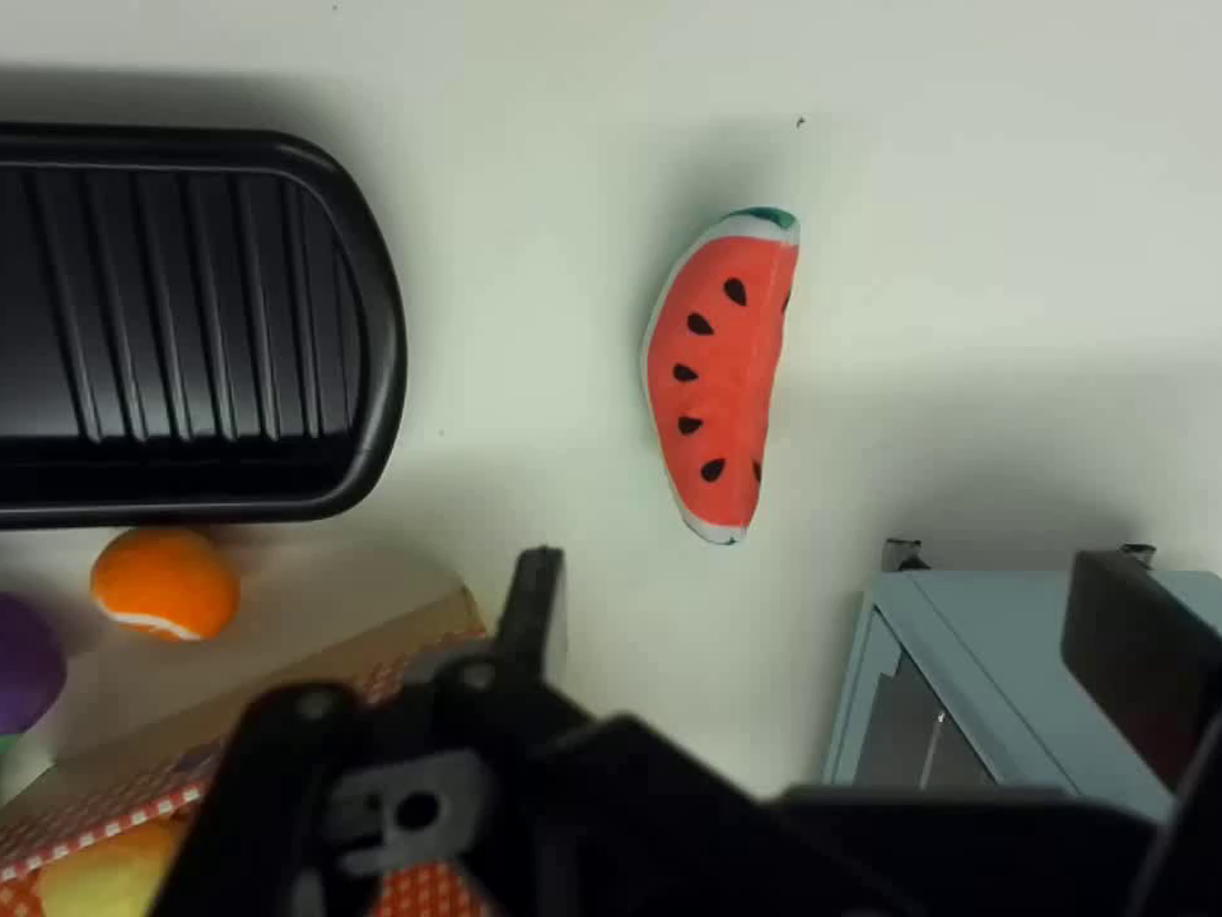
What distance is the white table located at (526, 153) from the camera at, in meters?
0.368 m
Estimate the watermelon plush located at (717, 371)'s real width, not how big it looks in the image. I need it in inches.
2.2 in
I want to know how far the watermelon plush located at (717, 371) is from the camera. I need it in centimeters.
37.3 cm
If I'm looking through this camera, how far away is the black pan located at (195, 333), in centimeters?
37.3 cm
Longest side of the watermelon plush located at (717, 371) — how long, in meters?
0.129 m
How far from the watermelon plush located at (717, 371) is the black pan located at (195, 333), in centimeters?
20.9 cm
